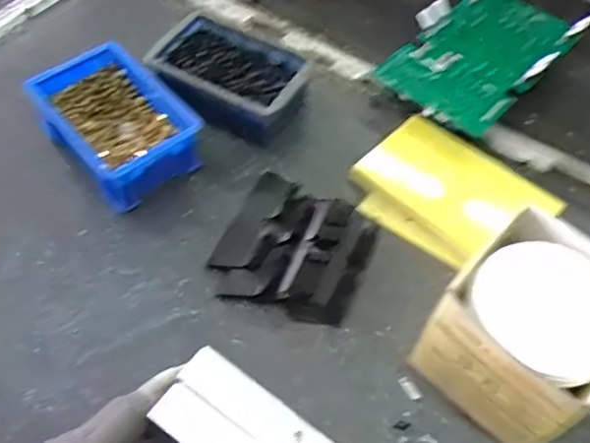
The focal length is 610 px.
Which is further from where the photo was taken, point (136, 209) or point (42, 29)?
point (42, 29)

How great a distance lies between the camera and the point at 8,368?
458mm

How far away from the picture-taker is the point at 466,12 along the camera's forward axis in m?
0.69

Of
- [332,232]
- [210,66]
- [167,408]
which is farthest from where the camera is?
[210,66]

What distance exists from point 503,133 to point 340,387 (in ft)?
1.09

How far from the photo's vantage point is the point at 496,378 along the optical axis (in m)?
0.40

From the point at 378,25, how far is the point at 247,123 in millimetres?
268

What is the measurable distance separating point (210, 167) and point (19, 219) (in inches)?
7.04

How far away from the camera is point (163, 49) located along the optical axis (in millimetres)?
606

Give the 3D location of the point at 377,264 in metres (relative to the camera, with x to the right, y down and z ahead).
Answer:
(0.070, 0.036, 0.521)

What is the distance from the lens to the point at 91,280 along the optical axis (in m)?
0.51

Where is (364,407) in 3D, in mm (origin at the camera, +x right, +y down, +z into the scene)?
(52, 139, 458)

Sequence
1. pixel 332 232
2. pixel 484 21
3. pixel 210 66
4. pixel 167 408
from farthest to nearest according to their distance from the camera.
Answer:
pixel 484 21, pixel 210 66, pixel 332 232, pixel 167 408

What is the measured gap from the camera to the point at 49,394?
17.52 inches

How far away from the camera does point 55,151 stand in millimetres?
576

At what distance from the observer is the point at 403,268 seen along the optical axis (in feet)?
1.72

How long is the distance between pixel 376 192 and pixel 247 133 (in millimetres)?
136

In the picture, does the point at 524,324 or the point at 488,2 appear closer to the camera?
the point at 524,324

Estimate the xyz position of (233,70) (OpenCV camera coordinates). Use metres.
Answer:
(-0.062, -0.153, 0.613)

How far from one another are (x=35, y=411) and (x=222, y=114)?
306 millimetres

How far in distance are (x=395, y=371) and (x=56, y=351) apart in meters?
0.27

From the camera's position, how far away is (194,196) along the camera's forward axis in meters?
0.56

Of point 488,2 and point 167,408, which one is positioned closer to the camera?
point 167,408
